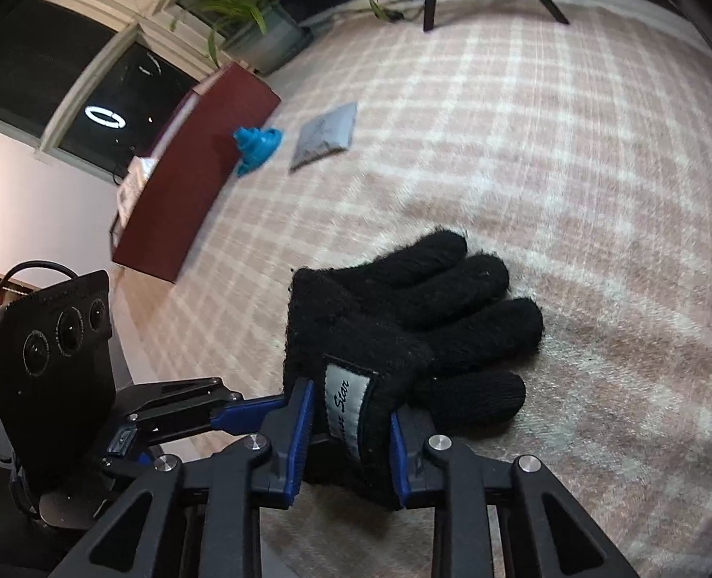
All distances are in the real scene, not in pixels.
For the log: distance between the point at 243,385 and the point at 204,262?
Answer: About 0.175 metres.
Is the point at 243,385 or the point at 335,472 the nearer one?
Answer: The point at 335,472.
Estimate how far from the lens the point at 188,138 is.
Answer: About 0.300 metres.
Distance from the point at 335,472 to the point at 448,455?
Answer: About 0.061 metres.
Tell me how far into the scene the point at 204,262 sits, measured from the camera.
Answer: About 0.329 metres.
